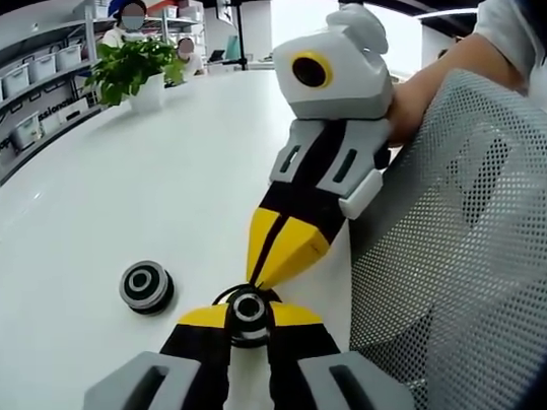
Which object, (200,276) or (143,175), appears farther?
(143,175)

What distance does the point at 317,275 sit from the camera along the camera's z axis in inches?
6.40

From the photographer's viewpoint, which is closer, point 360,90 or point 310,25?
point 360,90

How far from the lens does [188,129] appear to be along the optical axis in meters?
0.41

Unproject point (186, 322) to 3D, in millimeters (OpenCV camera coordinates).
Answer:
(-37, 51, 78)

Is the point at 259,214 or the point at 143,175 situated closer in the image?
the point at 259,214

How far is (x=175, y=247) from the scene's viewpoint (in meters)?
0.18

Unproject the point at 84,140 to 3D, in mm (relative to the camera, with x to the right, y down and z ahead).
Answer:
(-603, -212, 470)

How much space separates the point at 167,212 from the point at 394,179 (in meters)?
0.23

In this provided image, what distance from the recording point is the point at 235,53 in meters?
1.59

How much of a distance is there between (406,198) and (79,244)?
1.137 ft

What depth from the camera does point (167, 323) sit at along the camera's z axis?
12.5 cm

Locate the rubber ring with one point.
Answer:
[222,296]

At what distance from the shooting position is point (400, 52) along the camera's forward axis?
11.458ft

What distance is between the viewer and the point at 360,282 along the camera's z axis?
185mm

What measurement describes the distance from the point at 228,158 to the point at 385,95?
237 millimetres

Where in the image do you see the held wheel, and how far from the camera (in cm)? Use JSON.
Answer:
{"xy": [249, 310], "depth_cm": 12.2}

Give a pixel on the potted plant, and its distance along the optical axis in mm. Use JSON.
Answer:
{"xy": [135, 65], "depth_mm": 464}

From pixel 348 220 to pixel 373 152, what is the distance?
0.11 metres

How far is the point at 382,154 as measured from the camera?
0.12 m

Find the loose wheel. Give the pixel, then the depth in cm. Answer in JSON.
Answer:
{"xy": [145, 286], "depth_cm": 12.4}
